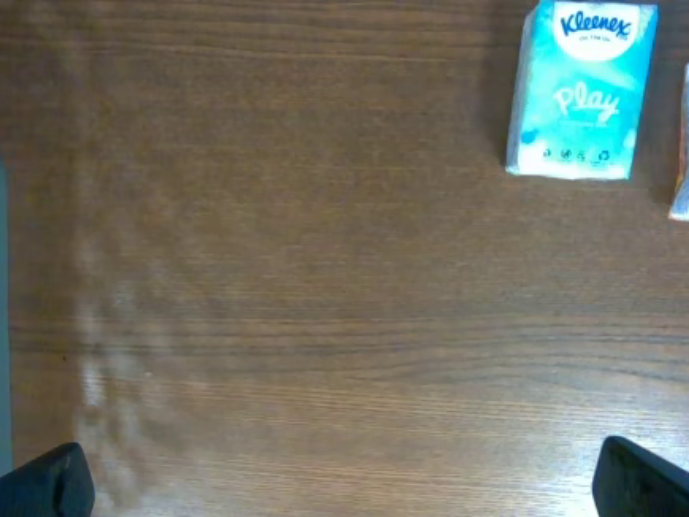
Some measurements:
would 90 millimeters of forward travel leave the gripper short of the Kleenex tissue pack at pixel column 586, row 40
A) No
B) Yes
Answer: B
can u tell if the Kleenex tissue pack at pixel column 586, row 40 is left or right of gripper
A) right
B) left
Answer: A
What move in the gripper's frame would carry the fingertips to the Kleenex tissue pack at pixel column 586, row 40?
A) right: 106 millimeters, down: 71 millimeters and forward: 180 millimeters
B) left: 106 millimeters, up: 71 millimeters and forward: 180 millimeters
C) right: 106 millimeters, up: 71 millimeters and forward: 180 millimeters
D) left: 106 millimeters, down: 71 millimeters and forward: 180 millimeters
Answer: C
